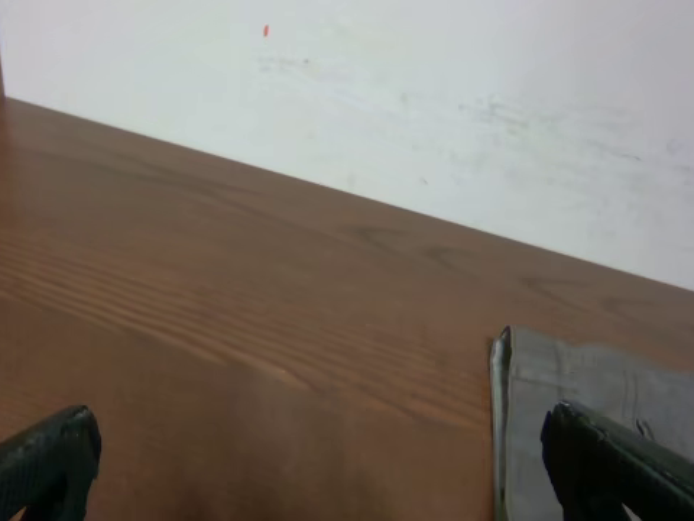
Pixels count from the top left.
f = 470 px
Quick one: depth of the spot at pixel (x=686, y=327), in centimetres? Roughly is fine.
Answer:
53 cm
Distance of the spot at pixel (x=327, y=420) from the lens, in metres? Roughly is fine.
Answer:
0.30 m
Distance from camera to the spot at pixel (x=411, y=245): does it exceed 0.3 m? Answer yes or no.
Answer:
yes
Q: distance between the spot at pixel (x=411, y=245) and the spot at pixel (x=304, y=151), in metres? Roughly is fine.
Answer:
0.18 m
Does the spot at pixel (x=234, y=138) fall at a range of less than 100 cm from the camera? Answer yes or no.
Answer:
yes
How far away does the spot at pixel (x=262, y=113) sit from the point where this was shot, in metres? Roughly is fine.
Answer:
0.57 m
